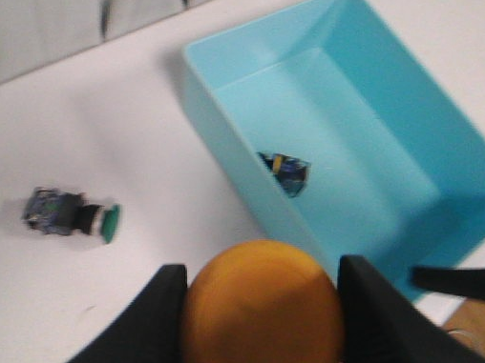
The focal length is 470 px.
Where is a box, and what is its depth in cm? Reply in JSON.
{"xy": [312, 82], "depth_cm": 59.4}
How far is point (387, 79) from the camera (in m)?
0.570
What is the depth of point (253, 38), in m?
0.502
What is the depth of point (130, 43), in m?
0.552
